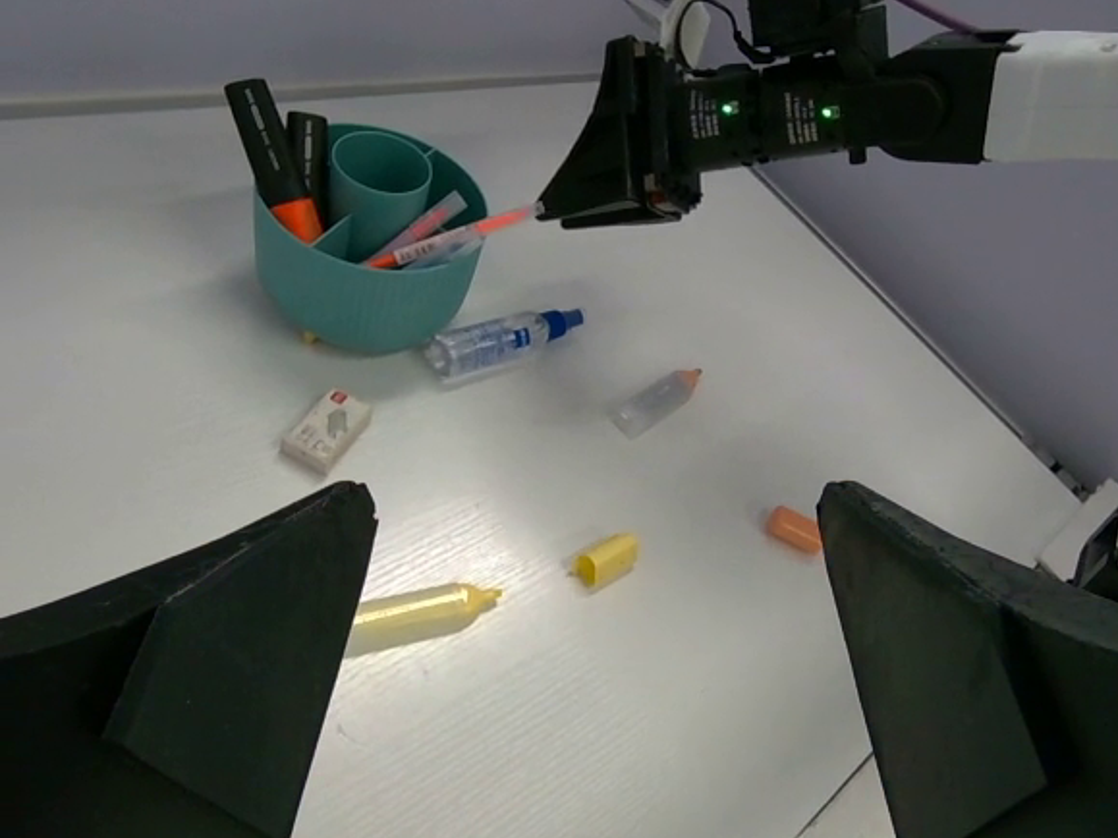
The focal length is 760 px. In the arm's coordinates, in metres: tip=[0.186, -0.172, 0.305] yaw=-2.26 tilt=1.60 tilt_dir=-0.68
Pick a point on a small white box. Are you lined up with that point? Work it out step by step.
Small white box: pixel (333, 425)
Spot straight below the gripper: (399, 826)
Error right in the picture ≈ -0.082 m
Error up in the picture ≈ 0.213 m
Picture right, in the arm's axes = (cos(yaw), sin(yaw)) = (cos(-2.26), sin(-2.26)) = (-0.636, -0.772)
Picture up, in the arm's axes = (-sin(yaw), cos(yaw)) = (0.772, -0.636)
Move = error right × picture right + error up × picture up = -0.082 × (-0.636, -0.772) + 0.213 × (0.772, -0.636) = (0.217, -0.072) m
Target = tip + move = (0.186, -0.172) + (0.217, -0.072) = (0.403, -0.244) m
Distance to move = √(0.217² + (-0.072)²) = 0.229 m
Lined up (within 0.02 m)? 0.229 ≥ 0.02, so no
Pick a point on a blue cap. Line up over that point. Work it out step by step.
Blue cap: pixel (560, 323)
Spot straight below the gripper: (399, 826)
Error right in the picture ≈ 0.055 m
Error up in the picture ≈ 0.350 m
Picture right, in the arm's axes = (cos(yaw), sin(yaw)) = (cos(-2.26), sin(-2.26)) = (-0.636, -0.772)
Picture up, in the arm's axes = (-sin(yaw), cos(yaw)) = (0.772, -0.636)
Move = error right × picture right + error up × picture up = 0.055 × (-0.636, -0.772) + 0.350 × (0.772, -0.636) = (0.235, -0.265) m
Target = tip + move = (0.186, -0.172) + (0.235, -0.265) = (0.421, -0.437) m
Distance to move = √(0.235² + (-0.265)²) = 0.354 m
Already lined up (within 0.02 m)? 0.354 ≥ 0.02, so no
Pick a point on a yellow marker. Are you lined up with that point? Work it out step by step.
Yellow marker: pixel (603, 564)
Spot straight below the gripper: (399, 826)
Error right in the picture ≈ 0.096 m
Error up in the picture ≈ 0.153 m
Picture right, in the arm's axes = (cos(yaw), sin(yaw)) = (cos(-2.26), sin(-2.26)) = (-0.636, -0.772)
Picture up, in the arm's axes = (-sin(yaw), cos(yaw)) = (0.772, -0.636)
Move = error right × picture right + error up × picture up = 0.096 × (-0.636, -0.772) + 0.153 × (0.772, -0.636) = (0.057, -0.171) m
Target = tip + move = (0.186, -0.172) + (0.057, -0.171) = (0.243, -0.343) m
Distance to move = √(0.057² + (-0.171)²) = 0.180 m
Lined up (within 0.02 m)? 0.180 ≥ 0.02, so no
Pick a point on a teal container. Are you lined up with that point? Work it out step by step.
Teal container: pixel (362, 309)
Spot straight below the gripper: (399, 826)
Error right in the picture ≈ -0.082 m
Error up in the picture ≈ 0.269 m
Picture right, in the arm's axes = (cos(yaw), sin(yaw)) = (cos(-2.26), sin(-2.26)) = (-0.636, -0.772)
Picture up, in the arm's axes = (-sin(yaw), cos(yaw)) = (0.772, -0.636)
Move = error right × picture right + error up × picture up = -0.082 × (-0.636, -0.772) + 0.269 × (0.772, -0.636) = (0.260, -0.108) m
Target = tip + move = (0.186, -0.172) + (0.260, -0.108) = (0.446, -0.280) m
Distance to move = √(0.260² + (-0.108)²) = 0.282 m
Lined up (within 0.02 m)? 0.282 ≥ 0.02, so no
